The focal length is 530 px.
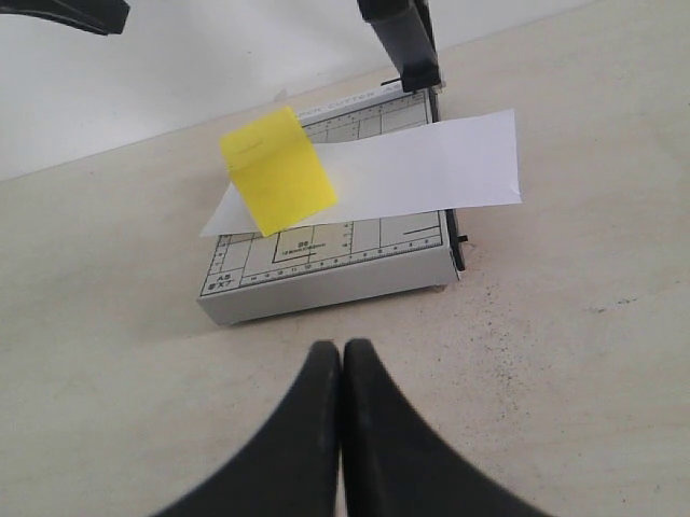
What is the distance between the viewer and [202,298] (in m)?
0.371

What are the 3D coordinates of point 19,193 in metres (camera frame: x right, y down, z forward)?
(-0.465, -0.061, 0.772)

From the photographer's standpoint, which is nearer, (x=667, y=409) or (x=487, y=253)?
(x=667, y=409)

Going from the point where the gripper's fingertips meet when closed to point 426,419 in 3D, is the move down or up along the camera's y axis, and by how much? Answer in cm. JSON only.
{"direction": "down", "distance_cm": 6.7}

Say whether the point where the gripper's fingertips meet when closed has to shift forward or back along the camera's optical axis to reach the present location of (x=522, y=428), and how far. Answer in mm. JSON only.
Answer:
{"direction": "forward", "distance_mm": 144}

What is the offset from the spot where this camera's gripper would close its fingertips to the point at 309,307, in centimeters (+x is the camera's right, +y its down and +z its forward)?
(-2.3, 1.8, 24.8)

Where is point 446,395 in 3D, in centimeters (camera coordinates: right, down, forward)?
(5.7, 8.8, 29.1)

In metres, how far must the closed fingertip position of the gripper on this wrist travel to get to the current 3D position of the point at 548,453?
0.177

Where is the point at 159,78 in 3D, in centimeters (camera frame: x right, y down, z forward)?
(-23.5, -20.1, 68.1)

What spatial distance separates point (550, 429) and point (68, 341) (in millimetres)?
386

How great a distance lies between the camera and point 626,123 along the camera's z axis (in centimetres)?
40.6

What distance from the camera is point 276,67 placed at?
2.156 feet

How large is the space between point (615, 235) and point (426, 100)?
7.61 inches

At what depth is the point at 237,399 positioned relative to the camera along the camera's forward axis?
342 mm

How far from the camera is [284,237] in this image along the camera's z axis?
385 millimetres

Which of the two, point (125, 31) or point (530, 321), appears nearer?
point (530, 321)

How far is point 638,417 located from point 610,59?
34.7 centimetres

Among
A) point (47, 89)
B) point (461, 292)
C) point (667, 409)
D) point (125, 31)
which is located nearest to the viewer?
point (667, 409)

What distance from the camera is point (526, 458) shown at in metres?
0.253

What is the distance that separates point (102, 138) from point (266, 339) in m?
0.526

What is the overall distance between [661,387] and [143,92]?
658mm

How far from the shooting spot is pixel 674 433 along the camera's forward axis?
0.782 ft

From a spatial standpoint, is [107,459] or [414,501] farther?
[107,459]

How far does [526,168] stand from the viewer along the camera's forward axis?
40.8 centimetres

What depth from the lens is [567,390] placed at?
0.887ft

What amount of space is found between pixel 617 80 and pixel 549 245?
0.198 metres

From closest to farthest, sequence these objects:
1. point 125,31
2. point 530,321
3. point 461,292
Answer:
point 530,321, point 461,292, point 125,31
